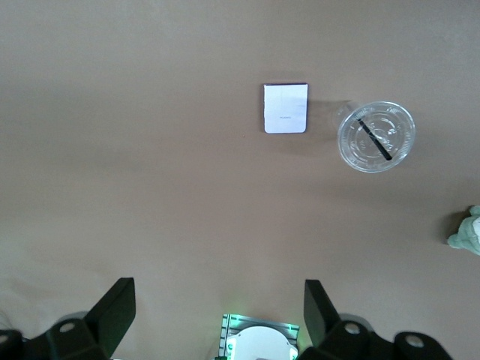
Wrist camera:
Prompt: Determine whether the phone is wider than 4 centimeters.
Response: Yes.

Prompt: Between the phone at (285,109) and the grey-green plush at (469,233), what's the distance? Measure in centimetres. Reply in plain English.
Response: The straight-line distance between the phone and the grey-green plush is 40.8 centimeters.

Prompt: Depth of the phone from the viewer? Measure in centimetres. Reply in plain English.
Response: Seen from the camera, the phone lies at a depth of 51.0 centimeters.

